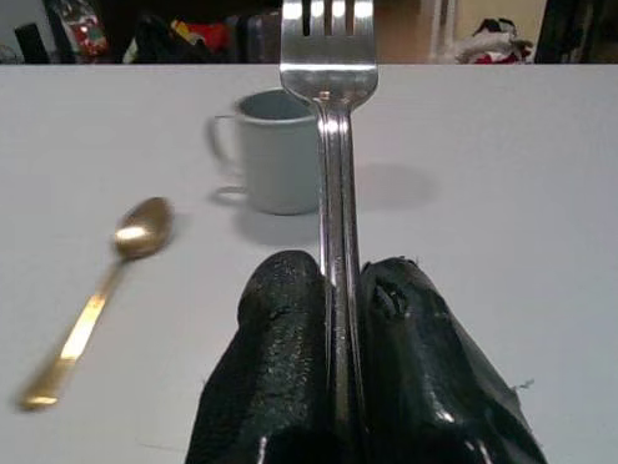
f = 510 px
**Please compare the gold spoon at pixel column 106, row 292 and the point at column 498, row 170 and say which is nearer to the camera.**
gold spoon at pixel column 106, row 292

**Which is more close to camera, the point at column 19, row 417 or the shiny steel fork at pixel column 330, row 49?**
shiny steel fork at pixel column 330, row 49

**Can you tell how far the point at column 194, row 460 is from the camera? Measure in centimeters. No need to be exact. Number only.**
6

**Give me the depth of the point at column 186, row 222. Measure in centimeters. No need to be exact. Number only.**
38

